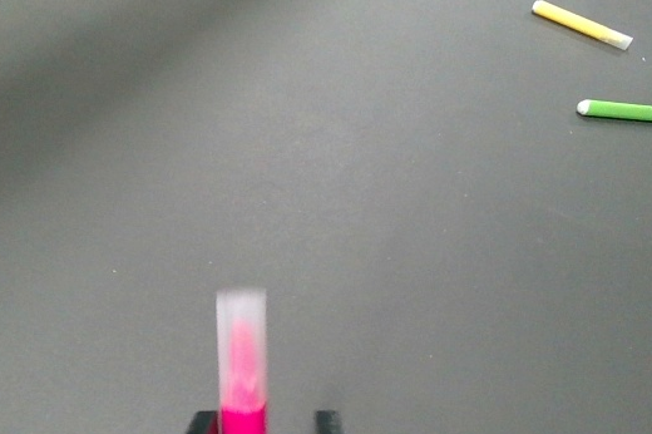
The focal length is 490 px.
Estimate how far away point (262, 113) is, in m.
0.45
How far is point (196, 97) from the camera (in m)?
0.45
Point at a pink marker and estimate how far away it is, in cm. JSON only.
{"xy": [240, 309], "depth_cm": 31.2}
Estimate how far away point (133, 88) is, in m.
0.45
